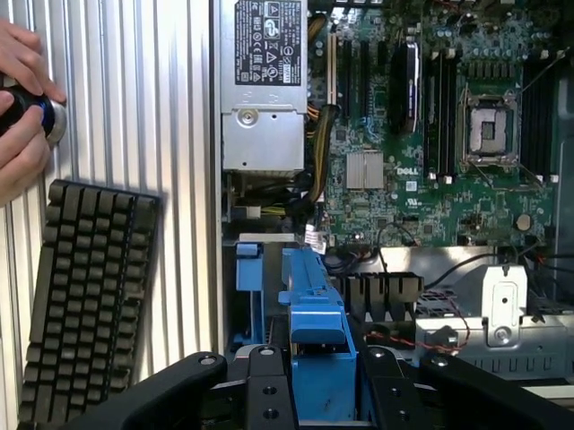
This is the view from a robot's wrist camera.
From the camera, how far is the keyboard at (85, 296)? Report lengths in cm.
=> 41.2
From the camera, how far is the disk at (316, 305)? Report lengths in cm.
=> 13.4
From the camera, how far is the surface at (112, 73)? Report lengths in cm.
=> 42.6
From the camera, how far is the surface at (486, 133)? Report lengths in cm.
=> 43.2
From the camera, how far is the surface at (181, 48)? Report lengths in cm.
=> 42.8
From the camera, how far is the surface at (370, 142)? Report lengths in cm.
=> 42.6
